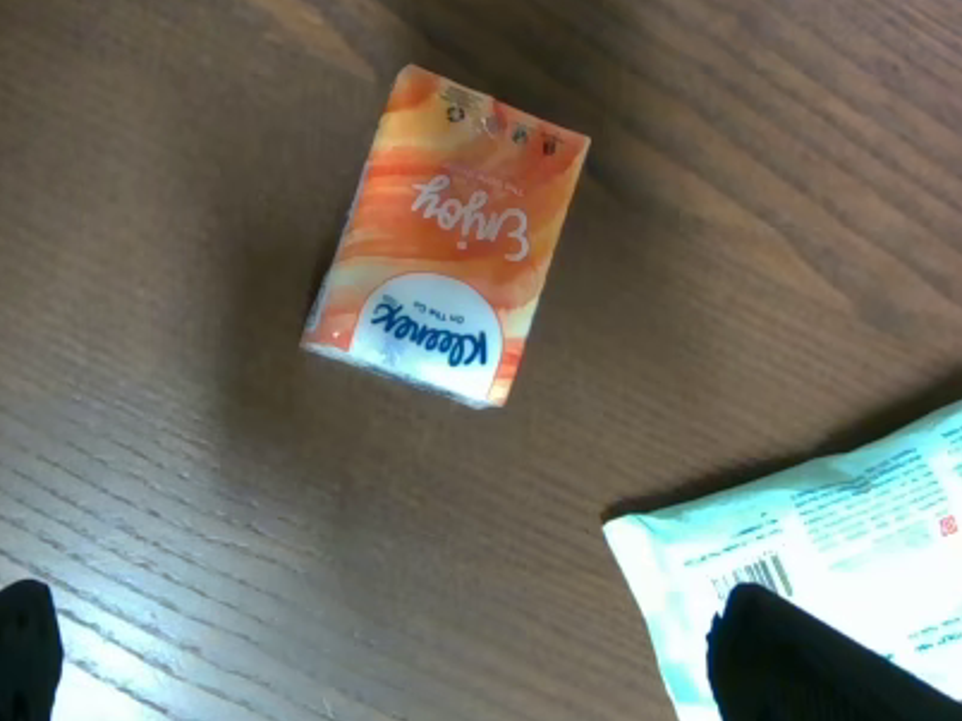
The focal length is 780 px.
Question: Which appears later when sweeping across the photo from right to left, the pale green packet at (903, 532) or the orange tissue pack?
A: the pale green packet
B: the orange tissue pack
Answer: B

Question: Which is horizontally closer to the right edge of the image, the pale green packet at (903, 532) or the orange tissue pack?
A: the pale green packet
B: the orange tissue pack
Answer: A

